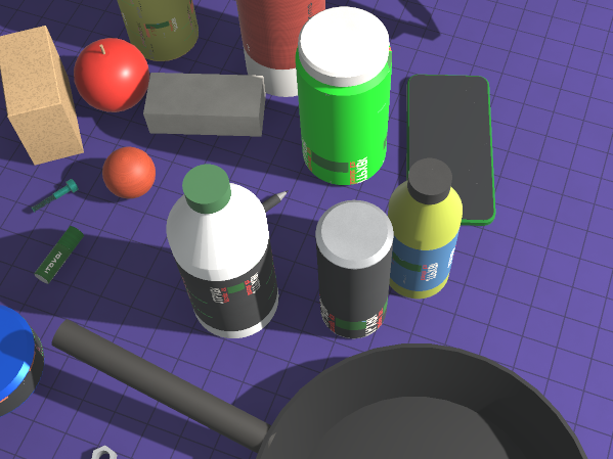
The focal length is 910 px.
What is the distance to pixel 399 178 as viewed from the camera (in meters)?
0.79

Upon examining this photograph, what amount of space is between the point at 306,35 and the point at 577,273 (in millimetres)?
294

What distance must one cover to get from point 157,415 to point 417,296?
0.733ft

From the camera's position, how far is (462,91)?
2.690 feet

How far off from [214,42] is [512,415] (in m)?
0.45

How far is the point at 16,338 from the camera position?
2.273 feet

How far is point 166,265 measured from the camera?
75.7cm

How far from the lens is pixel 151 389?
64.5 centimetres

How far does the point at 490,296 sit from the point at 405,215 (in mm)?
137

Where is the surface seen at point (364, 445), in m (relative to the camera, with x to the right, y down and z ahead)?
(0.043, 0.160, 0.674)

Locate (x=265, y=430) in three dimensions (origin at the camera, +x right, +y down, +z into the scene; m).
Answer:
(-0.029, 0.142, 0.641)

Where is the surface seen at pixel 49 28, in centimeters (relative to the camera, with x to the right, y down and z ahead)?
(-25.0, -19.6, 88.5)

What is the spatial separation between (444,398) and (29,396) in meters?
0.32

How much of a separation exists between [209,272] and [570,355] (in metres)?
0.29

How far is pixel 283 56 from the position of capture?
78.4cm

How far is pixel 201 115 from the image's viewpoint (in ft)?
2.60

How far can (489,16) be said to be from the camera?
87.1 cm

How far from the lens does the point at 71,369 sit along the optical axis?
717 millimetres
